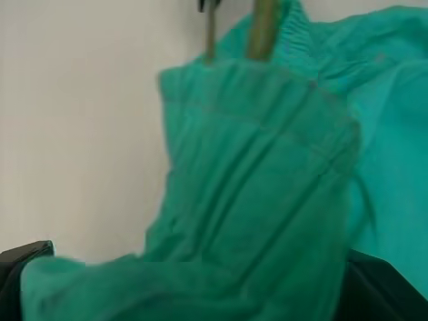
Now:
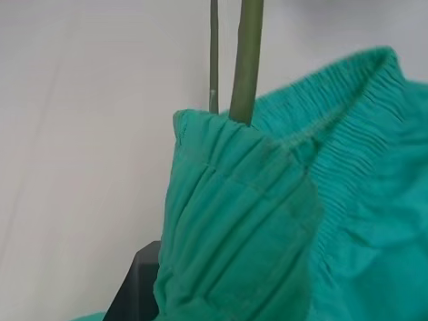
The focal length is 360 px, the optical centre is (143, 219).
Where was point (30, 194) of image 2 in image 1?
[7, 199]
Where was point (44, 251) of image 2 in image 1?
hidden
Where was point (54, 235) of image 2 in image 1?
[37, 232]
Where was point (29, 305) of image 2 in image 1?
hidden
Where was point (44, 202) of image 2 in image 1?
[22, 204]
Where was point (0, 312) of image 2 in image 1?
hidden
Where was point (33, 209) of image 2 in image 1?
[13, 213]
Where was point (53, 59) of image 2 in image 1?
out of view
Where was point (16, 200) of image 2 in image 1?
out of view
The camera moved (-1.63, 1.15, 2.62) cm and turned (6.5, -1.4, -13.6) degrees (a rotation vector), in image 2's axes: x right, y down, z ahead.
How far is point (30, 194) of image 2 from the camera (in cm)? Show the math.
Match in image 1: (7, 199)
Lens distortion: small
With the camera's turn undone = (7, 199) rotated by (-6.5, 1.4, 13.6) degrees = (21, 210)
Parallax in y = 210 − 194 = 16 px
Pixels from centre = 210 − 219 = -9 px
Depth = (focal length × move down − pixels from centre × move ahead) / parallax = (360 × 1.15 − (-9) × 2.62) / 16 = (414 − (-23.58)) / 16 = 437.58 / 16 = 27.3 cm
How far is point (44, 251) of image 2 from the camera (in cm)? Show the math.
Match in image 1: hidden, so can't triangulate
Depth by eye ≈ 24.8 cm
